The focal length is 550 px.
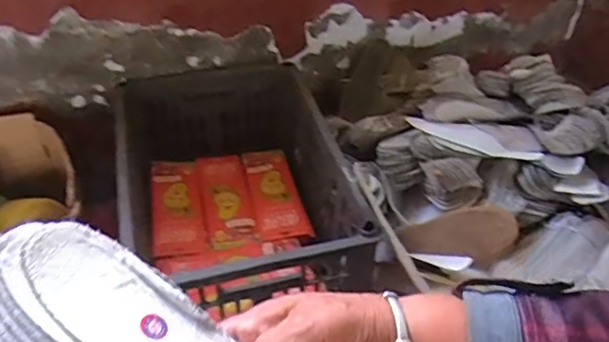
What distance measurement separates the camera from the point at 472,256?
0.829 m

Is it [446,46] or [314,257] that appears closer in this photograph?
[314,257]

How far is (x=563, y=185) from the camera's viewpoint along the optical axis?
85.4 cm

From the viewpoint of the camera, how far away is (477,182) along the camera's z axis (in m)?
0.851

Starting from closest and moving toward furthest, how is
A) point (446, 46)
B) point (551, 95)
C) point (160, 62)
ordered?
point (551, 95)
point (160, 62)
point (446, 46)

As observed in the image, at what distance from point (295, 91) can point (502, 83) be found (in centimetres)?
38.4

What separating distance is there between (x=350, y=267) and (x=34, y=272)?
0.597 metres

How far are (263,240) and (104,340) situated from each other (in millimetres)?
722

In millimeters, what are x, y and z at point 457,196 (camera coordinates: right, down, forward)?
(243, 40, 877)

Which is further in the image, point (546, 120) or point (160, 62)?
point (160, 62)

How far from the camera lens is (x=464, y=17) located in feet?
4.538

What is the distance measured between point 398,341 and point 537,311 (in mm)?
82

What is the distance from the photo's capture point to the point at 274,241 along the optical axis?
1.001m

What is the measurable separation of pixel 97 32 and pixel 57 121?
0.193 metres

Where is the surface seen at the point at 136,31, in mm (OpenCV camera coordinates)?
(-305, -253, 1006)

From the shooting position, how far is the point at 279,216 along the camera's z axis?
1043mm

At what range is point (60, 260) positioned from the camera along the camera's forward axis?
0.987 ft

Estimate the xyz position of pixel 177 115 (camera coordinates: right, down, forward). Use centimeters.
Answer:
(-26.0, -11.3, 112.8)

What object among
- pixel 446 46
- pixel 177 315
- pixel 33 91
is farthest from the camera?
pixel 446 46

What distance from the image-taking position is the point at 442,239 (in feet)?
2.770

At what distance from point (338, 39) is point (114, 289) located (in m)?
1.004

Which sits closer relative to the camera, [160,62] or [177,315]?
[177,315]

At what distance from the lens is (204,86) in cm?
109.8
